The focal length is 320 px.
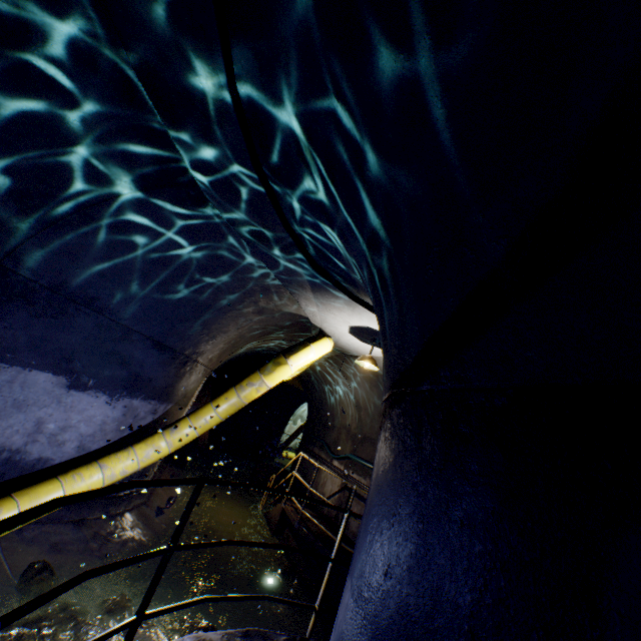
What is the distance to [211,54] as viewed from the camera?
200 cm

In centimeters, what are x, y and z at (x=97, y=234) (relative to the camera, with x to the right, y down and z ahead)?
(-267, -103, 384)

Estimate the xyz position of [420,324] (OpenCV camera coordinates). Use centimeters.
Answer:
(45, 2, 143)

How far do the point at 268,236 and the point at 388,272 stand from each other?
95.6 inches

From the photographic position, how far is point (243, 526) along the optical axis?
8.31 meters

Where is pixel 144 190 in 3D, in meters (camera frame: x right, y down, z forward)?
(-1.98, -1.46, 3.62)

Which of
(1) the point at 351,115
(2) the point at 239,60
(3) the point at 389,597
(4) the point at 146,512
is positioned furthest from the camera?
(4) the point at 146,512

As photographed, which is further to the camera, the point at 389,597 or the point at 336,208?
the point at 336,208

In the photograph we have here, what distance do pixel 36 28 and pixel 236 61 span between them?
145cm

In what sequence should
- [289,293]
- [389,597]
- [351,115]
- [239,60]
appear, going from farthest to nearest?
[289,293], [239,60], [351,115], [389,597]

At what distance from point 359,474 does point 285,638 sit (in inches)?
206

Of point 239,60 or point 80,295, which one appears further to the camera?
point 80,295

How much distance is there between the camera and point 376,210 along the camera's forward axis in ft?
5.77

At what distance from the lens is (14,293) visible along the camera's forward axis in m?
3.60

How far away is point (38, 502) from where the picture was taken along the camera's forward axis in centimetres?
380

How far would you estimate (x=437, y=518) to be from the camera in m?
1.04

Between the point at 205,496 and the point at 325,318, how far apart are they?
7123mm

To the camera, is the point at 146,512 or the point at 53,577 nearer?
the point at 53,577

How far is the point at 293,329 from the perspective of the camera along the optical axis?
24.1ft

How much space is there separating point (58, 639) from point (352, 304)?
4.77 m

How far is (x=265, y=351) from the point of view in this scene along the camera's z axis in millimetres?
11719

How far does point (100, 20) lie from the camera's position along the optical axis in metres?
2.16

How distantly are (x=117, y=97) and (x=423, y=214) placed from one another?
9.37ft
